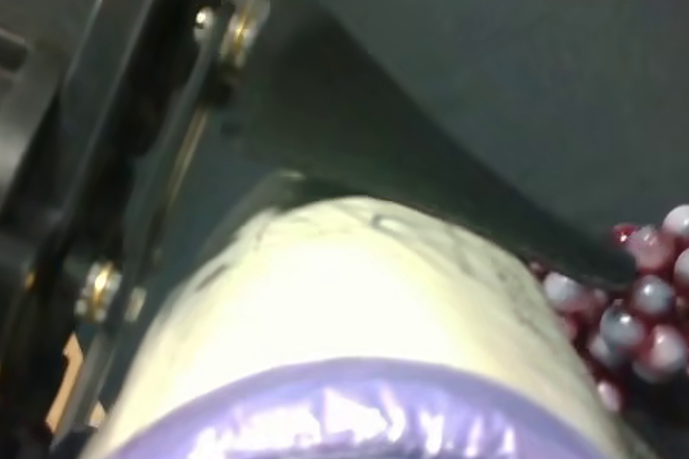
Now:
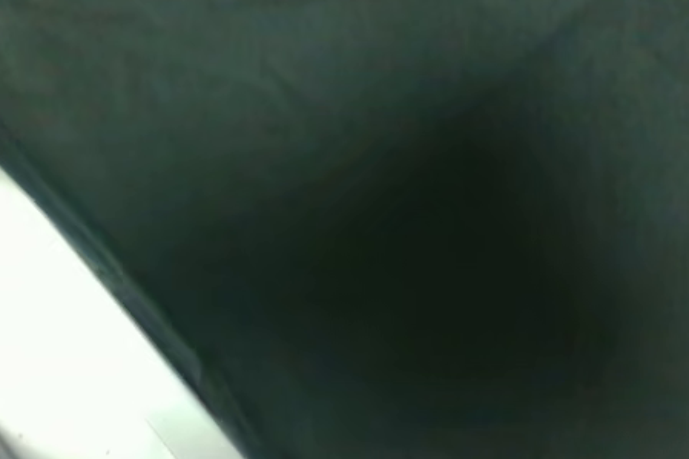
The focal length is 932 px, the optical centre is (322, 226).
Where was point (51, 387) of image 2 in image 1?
out of view
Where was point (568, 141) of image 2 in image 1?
out of view
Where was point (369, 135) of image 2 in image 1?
out of view
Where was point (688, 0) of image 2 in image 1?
out of view
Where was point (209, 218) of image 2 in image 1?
out of view
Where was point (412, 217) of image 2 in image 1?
out of view
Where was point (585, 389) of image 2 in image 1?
out of view
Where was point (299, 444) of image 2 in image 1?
out of view
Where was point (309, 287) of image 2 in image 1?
out of view
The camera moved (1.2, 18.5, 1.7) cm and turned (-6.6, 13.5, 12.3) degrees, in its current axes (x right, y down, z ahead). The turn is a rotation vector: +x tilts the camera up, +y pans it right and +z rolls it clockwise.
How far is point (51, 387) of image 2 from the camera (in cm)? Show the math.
Same point in image 1: out of view, so can't triangulate
Depth by eye ≈ 59.3 cm
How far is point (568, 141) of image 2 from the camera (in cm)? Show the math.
Same point in image 1: out of view, so can't triangulate
Depth by eye ≈ 38.0 cm
